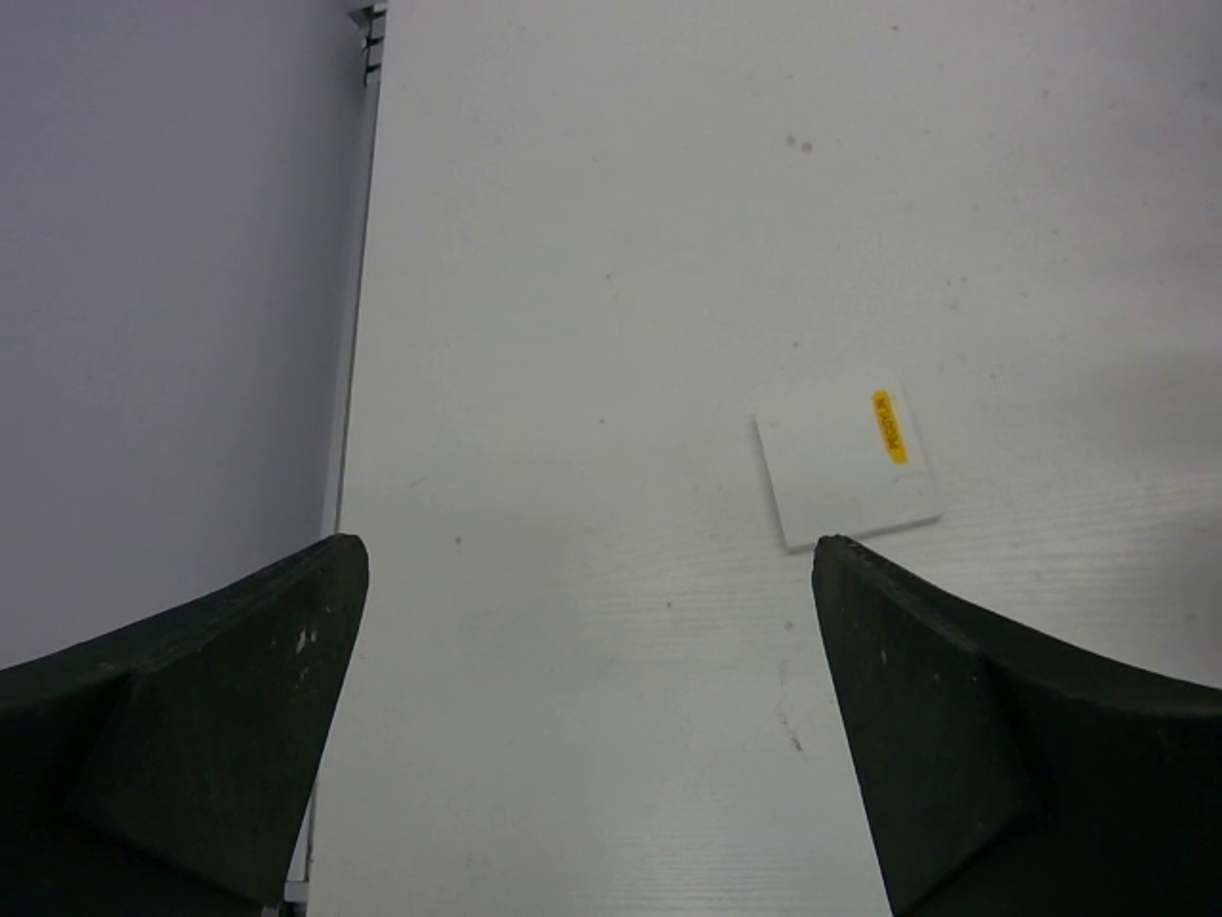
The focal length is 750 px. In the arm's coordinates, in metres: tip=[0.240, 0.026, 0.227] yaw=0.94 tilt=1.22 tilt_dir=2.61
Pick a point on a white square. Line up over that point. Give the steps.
White square: pixel (842, 447)
Where the gripper would land: (738, 648)
Gap right in the picture ~ 0.059 m
Gap up in the picture ~ 0.094 m
Picture right, in the arm's axes = (cos(yaw), sin(yaw)) = (cos(0.94), sin(0.94)) = (0.590, 0.808)
Picture up, in the arm's axes = (-sin(yaw), cos(yaw)) = (-0.808, 0.590)
Move = gap right * picture right + gap up * picture up = 0.059 * (0.590, 0.808) + 0.094 * (-0.808, 0.590) = (-0.041, 0.103) m
New position = tip + move = (0.240, 0.026) + (-0.041, 0.103) = (0.199, 0.129) m
Length of the move = sqrt((-0.041)**2 + 0.103**2) = 0.111 m
Lined up already (within 0.02 m)? 0.111 >= 0.02, so no
